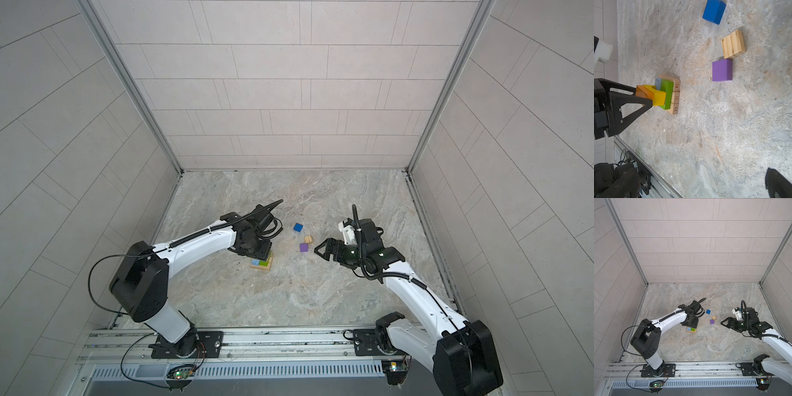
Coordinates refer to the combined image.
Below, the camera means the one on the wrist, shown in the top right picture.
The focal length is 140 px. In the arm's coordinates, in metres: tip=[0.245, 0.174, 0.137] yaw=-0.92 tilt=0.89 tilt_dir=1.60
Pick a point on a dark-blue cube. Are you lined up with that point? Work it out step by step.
Dark-blue cube: at (713, 11)
Going straight down, the gripper lands at: (766, 139)
Offset right in the picture ≈ -0.072 m
Offset up in the picture ≈ 0.184 m
Picture right, in the arm's axes = (cos(yaw), sin(yaw)) = (cos(-0.92), sin(-0.92)) = (0.606, -0.796)
Picture up, in the arm's axes = (-sin(yaw), cos(yaw)) = (0.796, 0.606)
Move = offset right · picture right + offset up · picture up = -0.072 · (0.606, -0.796) + 0.184 · (0.796, 0.606) = (0.103, 0.169) m
Goal = tip + move = (0.245, 0.174) + (0.103, 0.169) = (0.348, 0.343) m
Length of the move = √(0.103² + 0.169²) = 0.198 m
Lined up (within 0.02 m)? 0.198 ≥ 0.02, so no
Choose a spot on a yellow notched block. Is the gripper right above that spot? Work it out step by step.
Yellow notched block: at (658, 97)
Going straight down, the gripper lands at: (766, 139)
Offset right in the picture ≈ -0.200 m
Offset up in the picture ≈ 0.056 m
Picture right, in the arm's axes = (cos(yaw), sin(yaw)) = (cos(-0.92), sin(-0.92)) = (0.606, -0.796)
Picture up, in the arm's axes = (-sin(yaw), cos(yaw)) = (0.796, 0.606)
Move = offset right · picture right + offset up · picture up = -0.200 · (0.606, -0.796) + 0.056 · (0.796, 0.606) = (-0.077, 0.193) m
Goal = tip + move = (0.245, 0.174) + (-0.077, 0.193) = (0.168, 0.367) m
Length of the move = √((-0.077)² + 0.193²) = 0.208 m
Lined up (within 0.02 m)? 0.208 ≥ 0.02, so no
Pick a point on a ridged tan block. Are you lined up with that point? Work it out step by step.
Ridged tan block: at (733, 44)
Going straight down, the gripper lands at: (766, 139)
Offset right in the picture ≈ -0.037 m
Offset up in the picture ≈ 0.126 m
Picture right, in the arm's axes = (cos(yaw), sin(yaw)) = (cos(-0.92), sin(-0.92)) = (0.606, -0.796)
Picture up, in the arm's axes = (-sin(yaw), cos(yaw)) = (0.796, 0.606)
Move = offset right · picture right + offset up · picture up = -0.037 · (0.606, -0.796) + 0.126 · (0.796, 0.606) = (0.078, 0.106) m
Goal = tip + move = (0.245, 0.174) + (0.078, 0.106) = (0.323, 0.280) m
Length of the move = √(0.078² + 0.106²) = 0.132 m
Lined up (within 0.02 m)? 0.132 ≥ 0.02, so no
